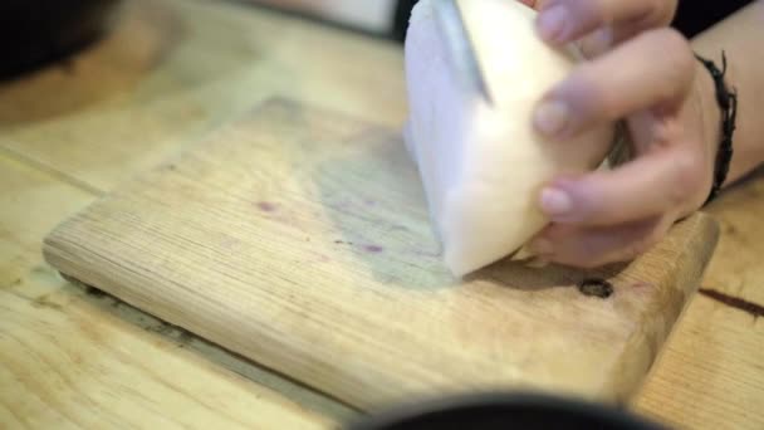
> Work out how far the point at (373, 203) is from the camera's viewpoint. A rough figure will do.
43cm
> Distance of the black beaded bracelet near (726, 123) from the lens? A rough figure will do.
43cm
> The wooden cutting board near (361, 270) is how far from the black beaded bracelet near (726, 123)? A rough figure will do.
16cm
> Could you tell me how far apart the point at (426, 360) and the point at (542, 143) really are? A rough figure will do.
8cm
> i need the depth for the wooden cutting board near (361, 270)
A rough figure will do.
38cm
